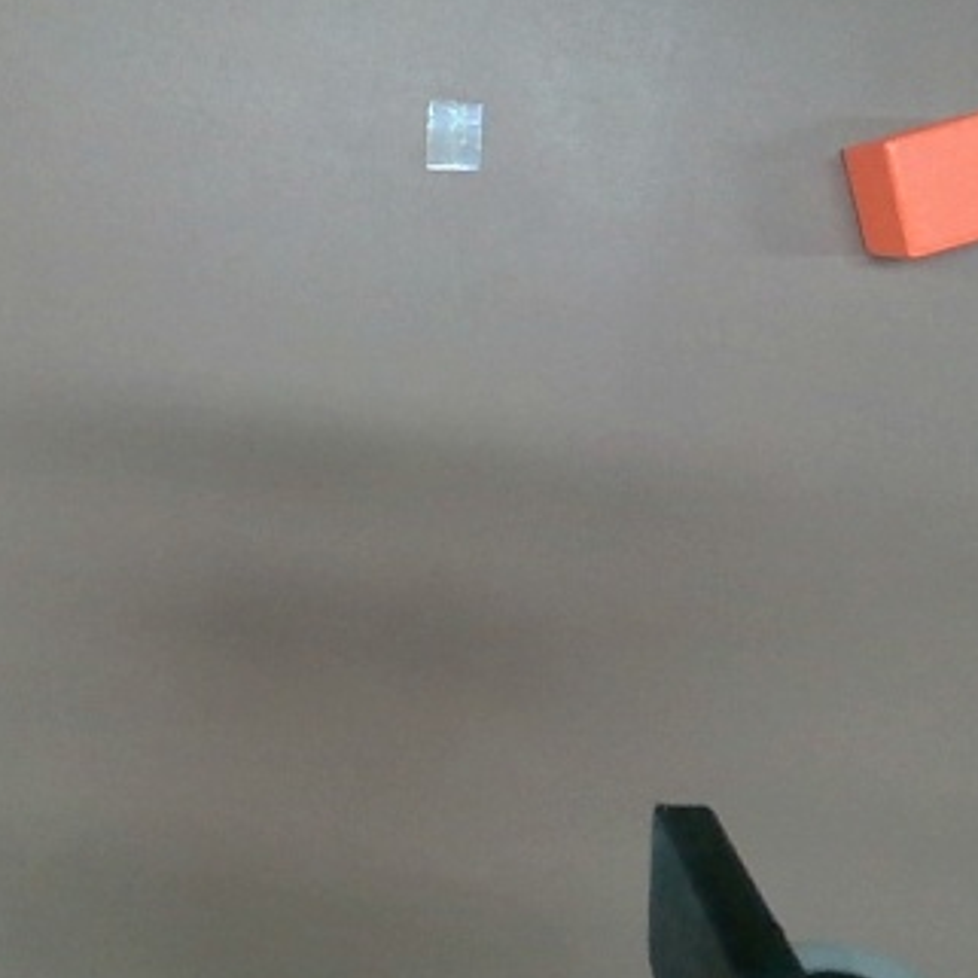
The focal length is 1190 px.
how far forward must the claw go to be level with the orange cube
[mm] Roughly is fine. Leave out the unit.
Answer: 324
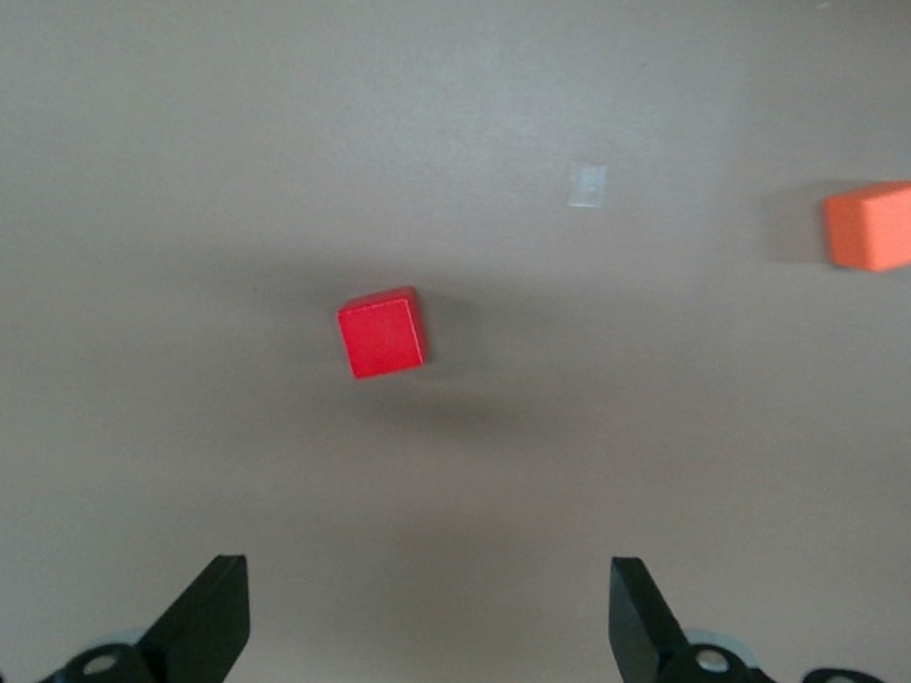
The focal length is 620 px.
how far forward must the claw go to be level with the red cube
[mm] Roughly is fine. Leave out the unit.
Answer: 248
